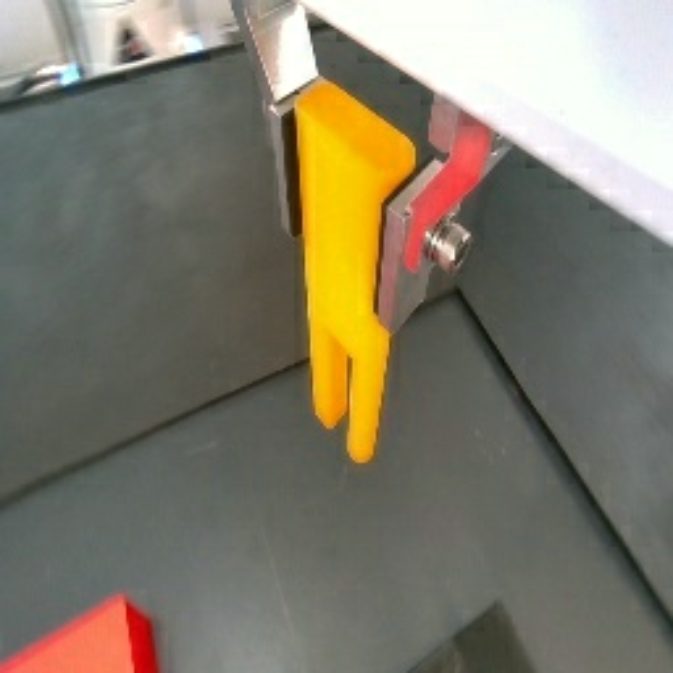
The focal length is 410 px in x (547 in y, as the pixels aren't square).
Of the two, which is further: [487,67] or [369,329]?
[369,329]

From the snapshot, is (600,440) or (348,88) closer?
(600,440)

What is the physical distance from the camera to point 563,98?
0.215 ft

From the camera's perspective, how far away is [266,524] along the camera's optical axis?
32.6 cm

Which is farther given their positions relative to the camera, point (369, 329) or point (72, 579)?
point (72, 579)

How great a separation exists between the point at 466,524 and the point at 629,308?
0.189 metres

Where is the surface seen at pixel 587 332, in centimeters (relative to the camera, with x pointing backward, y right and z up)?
(-35.0, 22.3, 0.3)

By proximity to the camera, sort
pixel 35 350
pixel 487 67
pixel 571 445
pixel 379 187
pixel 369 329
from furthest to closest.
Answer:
pixel 571 445 → pixel 35 350 → pixel 369 329 → pixel 379 187 → pixel 487 67

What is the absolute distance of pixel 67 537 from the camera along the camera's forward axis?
31.8 centimetres

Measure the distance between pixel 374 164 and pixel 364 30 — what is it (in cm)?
2.6

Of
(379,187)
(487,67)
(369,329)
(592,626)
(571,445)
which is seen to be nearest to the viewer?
(487,67)

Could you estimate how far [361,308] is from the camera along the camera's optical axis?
0.493ft

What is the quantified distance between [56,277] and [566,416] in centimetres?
42.7

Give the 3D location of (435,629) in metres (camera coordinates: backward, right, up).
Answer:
(-0.294, 0.077, -0.159)

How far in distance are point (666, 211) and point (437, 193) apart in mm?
53

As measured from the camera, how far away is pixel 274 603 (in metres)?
0.300

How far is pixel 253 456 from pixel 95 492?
0.130m

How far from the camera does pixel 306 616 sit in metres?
0.296

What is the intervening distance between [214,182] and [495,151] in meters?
0.288

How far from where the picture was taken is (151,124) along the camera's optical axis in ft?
1.064

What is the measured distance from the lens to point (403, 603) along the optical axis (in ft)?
0.988

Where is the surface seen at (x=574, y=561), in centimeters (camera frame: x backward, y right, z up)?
(-31.7, 19.2, -13.2)

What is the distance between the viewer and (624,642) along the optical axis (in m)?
0.292
